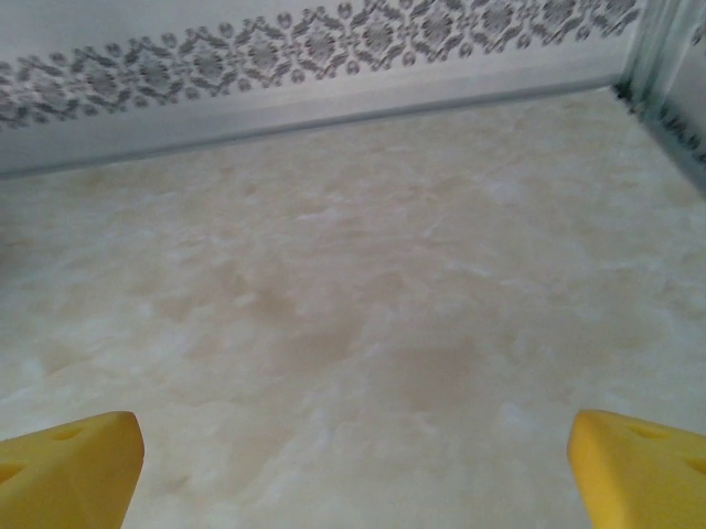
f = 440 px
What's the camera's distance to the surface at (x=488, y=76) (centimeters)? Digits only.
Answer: 47.1
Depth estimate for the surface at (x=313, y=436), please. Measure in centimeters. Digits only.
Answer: 25.5
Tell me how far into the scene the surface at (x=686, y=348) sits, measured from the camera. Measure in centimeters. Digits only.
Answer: 25.8
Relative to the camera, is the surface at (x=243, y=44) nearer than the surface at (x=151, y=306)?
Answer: Nope.
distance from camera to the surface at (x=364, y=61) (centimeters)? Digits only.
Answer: 45.6
